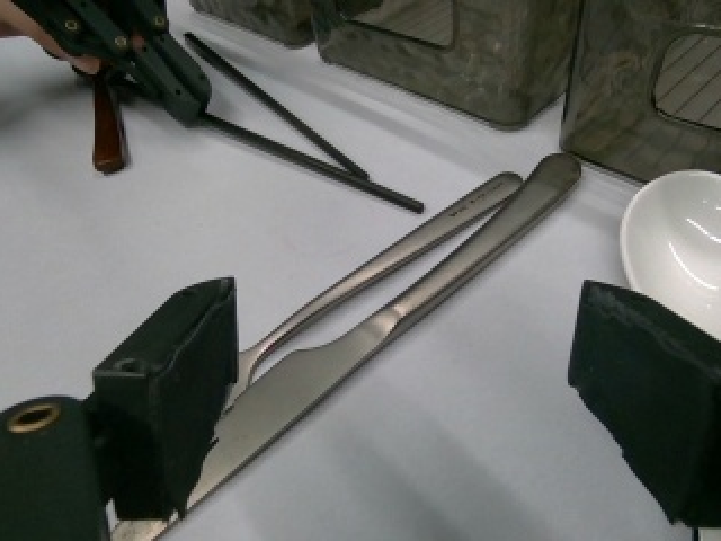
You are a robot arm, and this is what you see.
Work out how far the spot at <343, 418> is from the spot at <634, 113>.
(1) 148 mm (2) 266 mm
1
the depth at the spot at <201, 323>?
(1) 160 mm (2) 77 mm (3) 37 mm (4) 332 mm
2
Quick one: depth of the spot at <650, 359>?
(1) 75 mm (2) 129 mm
1
